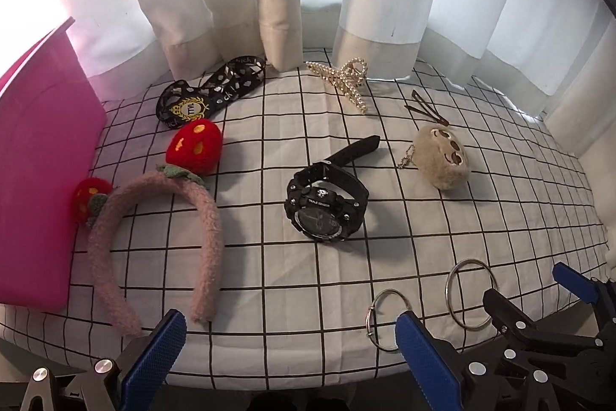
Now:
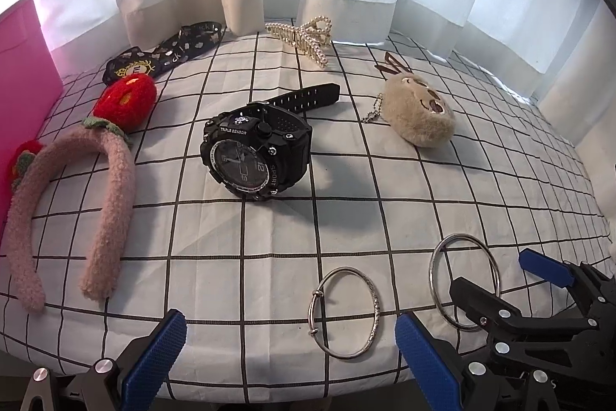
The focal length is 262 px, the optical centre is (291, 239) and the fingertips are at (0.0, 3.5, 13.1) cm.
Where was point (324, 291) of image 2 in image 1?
[375, 306]
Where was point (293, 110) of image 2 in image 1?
[345, 161]
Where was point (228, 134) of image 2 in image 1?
[315, 205]
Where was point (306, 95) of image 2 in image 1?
[355, 148]
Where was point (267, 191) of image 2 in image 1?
[337, 239]
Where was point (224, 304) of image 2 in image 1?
[309, 319]
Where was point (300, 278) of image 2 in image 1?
[359, 298]
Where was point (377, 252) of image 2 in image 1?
[410, 277]
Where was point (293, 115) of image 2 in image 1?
[350, 174]
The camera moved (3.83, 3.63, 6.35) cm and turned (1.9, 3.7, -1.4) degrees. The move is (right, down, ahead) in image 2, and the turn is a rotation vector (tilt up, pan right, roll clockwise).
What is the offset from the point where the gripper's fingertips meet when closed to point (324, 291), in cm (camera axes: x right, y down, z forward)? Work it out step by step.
Same point in image 1: (375, 306)
Lens distortion: too large to triangulate
Depth ≈ 15.2 cm
Right of the camera = (x - centre x) × depth / focal length = (324 - 291) × 15.2 / 262 = 1.9 cm
Down from the camera = (y - centre y) × depth / focal length = (291 - 239) × 15.2 / 262 = 3.0 cm
Offset = (right, down, depth) - fingertips = (1.9, 3.0, 15.2) - (0.0, 3.5, 13.1) = (1.9, -0.5, 2.1) cm
Between the fingers? no
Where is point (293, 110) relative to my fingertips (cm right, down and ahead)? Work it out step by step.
Same point in image 1: (345, 161)
Lens distortion: too large to triangulate
Depth ≈ 19.5 cm
Right of the camera ≈ 0.2 cm
Down from the camera ≈ -10.5 cm
Offset = (right, down, depth) - fingertips = (0.2, -10.5, 19.5) - (0.0, 3.5, 13.1) = (0.2, -14.0, 6.4) cm
Between the fingers? no
